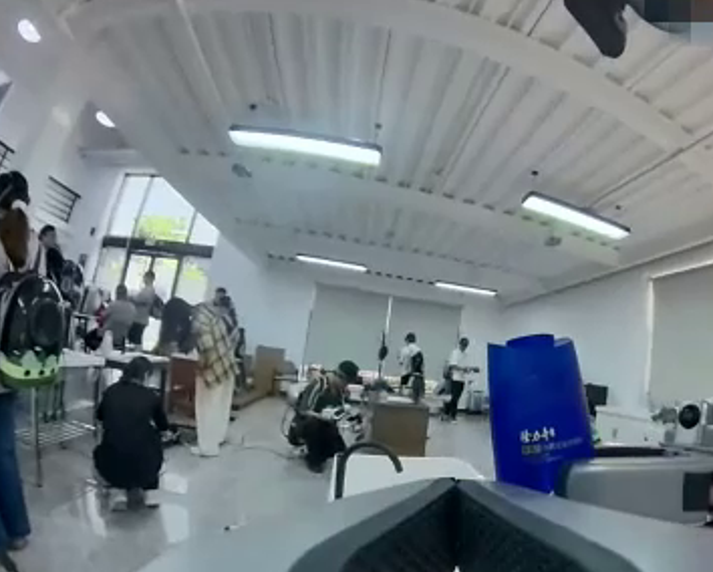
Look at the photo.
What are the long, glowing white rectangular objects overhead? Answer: They are ceiling light fixtures.
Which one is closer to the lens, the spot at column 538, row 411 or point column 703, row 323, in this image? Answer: the spot at column 538, row 411
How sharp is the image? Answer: Rather soft and blurry.
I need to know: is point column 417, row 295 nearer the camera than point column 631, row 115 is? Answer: no
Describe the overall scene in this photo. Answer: Several people are standing and crouching around tables and equipment in a bright indoor room with white walls and a shiny floor. A blue object with white writing stands in the foreground near some grey equipment. Tall glass doors and windows are visible at the left, and pale blinds cover windows at the back.
